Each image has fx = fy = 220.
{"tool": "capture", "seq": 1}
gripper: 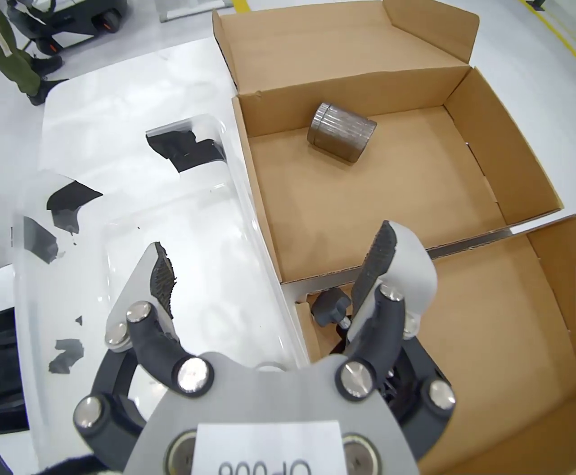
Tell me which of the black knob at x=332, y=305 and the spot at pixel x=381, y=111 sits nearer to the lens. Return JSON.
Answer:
{"answer": "black knob at x=332, y=305"}
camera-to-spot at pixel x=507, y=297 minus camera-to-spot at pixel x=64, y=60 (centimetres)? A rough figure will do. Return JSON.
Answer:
{"answer_cm": -101}
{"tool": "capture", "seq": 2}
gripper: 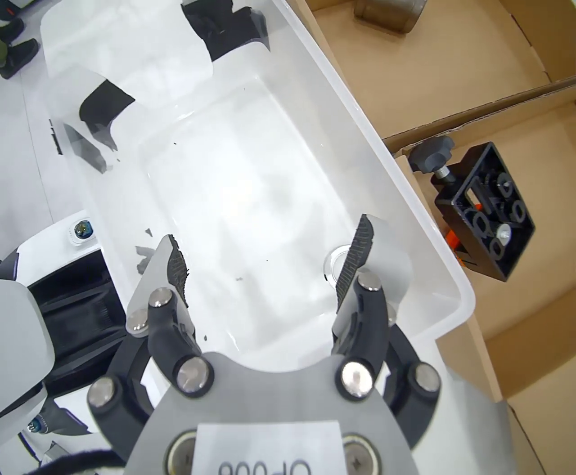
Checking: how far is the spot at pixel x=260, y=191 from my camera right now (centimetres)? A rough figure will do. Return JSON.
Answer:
{"answer_cm": 24}
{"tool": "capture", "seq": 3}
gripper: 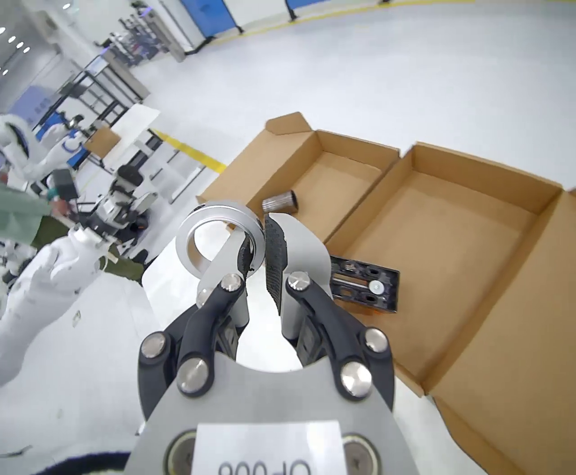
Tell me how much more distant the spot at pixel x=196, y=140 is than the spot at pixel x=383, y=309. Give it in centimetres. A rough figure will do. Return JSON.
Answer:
{"answer_cm": 206}
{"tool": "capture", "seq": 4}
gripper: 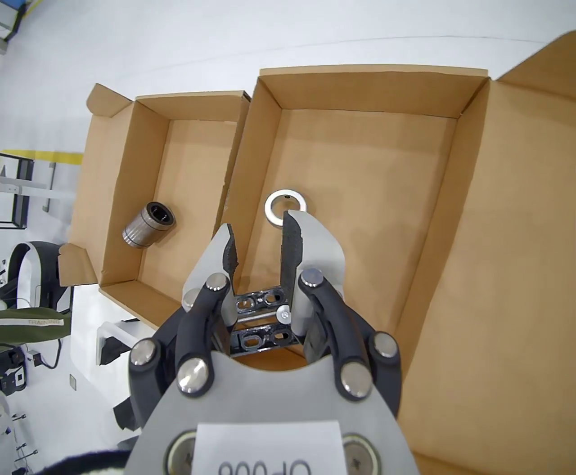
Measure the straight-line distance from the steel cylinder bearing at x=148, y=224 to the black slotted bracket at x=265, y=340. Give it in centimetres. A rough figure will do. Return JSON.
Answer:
{"answer_cm": 24}
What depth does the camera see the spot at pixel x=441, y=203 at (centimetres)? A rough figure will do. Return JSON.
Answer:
{"answer_cm": 20}
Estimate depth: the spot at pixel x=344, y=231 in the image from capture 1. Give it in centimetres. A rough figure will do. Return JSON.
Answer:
{"answer_cm": 26}
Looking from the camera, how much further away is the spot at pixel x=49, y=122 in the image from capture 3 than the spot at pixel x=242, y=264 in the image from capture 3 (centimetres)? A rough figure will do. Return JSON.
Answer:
{"answer_cm": 326}
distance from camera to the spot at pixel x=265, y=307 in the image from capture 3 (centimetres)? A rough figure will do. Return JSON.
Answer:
{"answer_cm": 43}
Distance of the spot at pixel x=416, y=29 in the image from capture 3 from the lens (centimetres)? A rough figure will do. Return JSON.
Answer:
{"answer_cm": 146}
